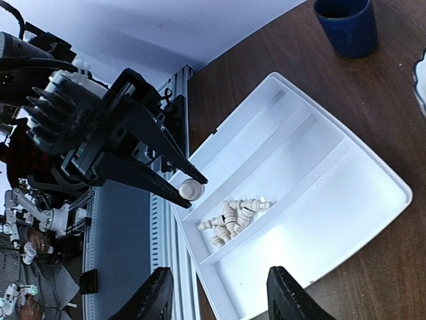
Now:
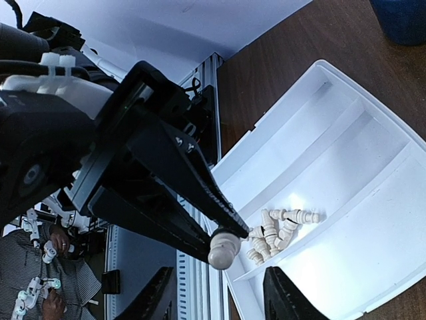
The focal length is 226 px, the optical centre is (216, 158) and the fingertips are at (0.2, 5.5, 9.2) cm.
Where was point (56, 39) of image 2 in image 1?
[54, 51]
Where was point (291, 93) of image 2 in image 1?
[248, 100]
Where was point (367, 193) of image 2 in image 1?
[311, 182]
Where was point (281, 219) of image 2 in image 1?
[239, 208]
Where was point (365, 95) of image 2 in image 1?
[308, 100]
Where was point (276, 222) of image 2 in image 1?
[235, 211]
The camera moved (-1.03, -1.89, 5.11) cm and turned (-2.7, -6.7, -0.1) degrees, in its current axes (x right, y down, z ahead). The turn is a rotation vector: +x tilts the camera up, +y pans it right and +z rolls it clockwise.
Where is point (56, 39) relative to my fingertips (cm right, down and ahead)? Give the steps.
Match in image 1: (54, 51)
Lens distortion: too large to triangulate
Estimated depth ~ 14.6 cm
Right of the camera ~ -14.2 cm
Down from the camera ~ -10.6 cm
Offset = (right, down, depth) - fingertips = (-14.2, -10.6, 14.6) - (0.2, 5.5, 9.2) = (-14.4, -16.1, 5.4) cm
Would the fingertips close on that exact spot? no
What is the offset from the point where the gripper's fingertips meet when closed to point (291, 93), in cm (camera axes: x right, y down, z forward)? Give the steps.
Match in image 1: (248, 100)
Lens distortion: too large to triangulate
Estimated depth ~ 28.4 cm
Right of the camera ~ 10.1 cm
Down from the camera ~ -8.8 cm
Offset = (right, down, depth) - fingertips = (10.1, -8.8, 28.4) - (0.2, 5.5, 9.2) = (9.9, -14.3, 19.2) cm
Would the fingertips close on that exact spot? no
